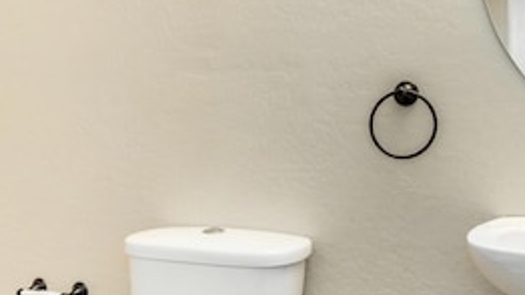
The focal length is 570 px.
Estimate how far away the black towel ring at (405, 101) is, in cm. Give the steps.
Edges: (403, 80), (403, 161)
Real size ≈ 18.1 cm
Size in the image = 161 - 80 = 81 px
Distance = focal length * real size / size in the image = 570 * 18.1 / 81 = 127.4 cm
